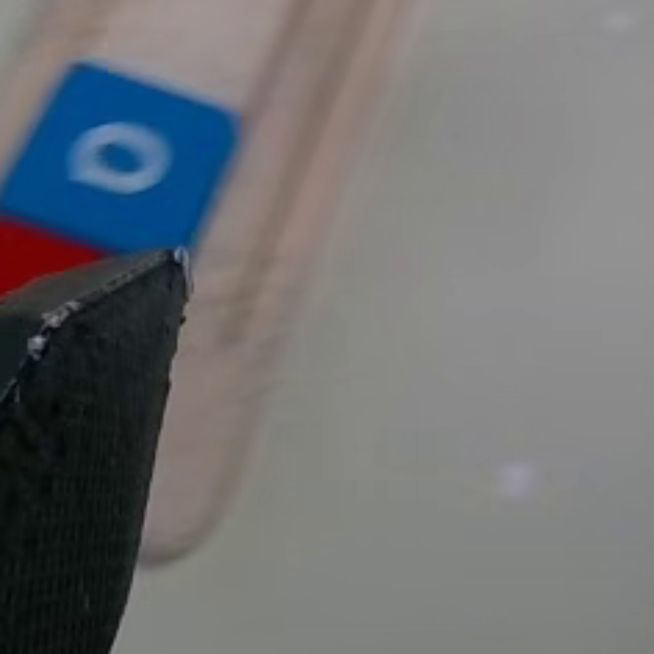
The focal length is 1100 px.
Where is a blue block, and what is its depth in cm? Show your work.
Position in the image: (120, 164)
Endpoints: (32, 135), (213, 195)
Apparent span = √((213 − 32)² + (195 − 135)²) = 191 px
Actual span ≈ 3.1 cm
Depth = focal length × actual span ÷ apparent span = 1100 × 3.1 ÷ 191 = 17.9 cm
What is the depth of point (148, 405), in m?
0.092
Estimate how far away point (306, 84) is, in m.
0.193
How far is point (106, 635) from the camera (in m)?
0.082
